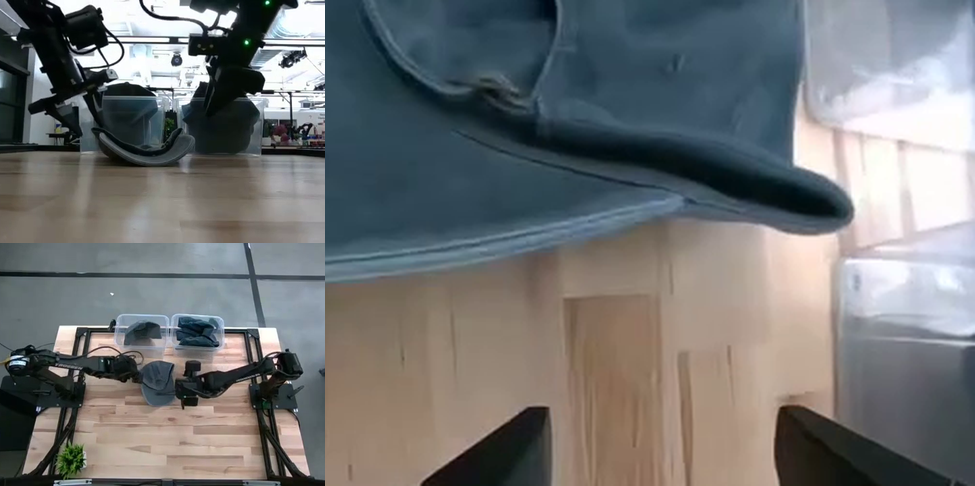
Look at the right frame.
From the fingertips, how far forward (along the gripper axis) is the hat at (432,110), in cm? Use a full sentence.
Depth-wise, along the approach, the hat at (432,110) lies in front of the fingers by 7.5 cm.
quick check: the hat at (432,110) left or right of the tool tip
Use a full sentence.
To bring the tool in line with the hat at (432,110), nudge it left.
